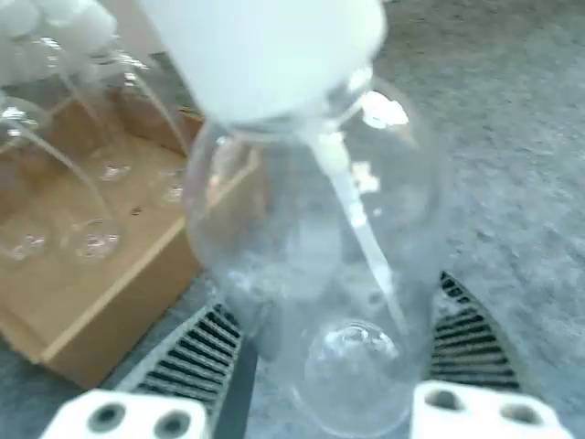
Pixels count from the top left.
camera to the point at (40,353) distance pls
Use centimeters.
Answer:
Relative to the camera, the point at (40,353) sits at a depth of 17.6 centimetres.
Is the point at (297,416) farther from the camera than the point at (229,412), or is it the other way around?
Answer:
Between the point at (297,416) and the point at (229,412), the greater distance from the camera belongs to the point at (297,416).
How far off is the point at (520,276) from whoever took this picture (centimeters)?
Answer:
The depth of the point at (520,276) is 21.3 centimetres.
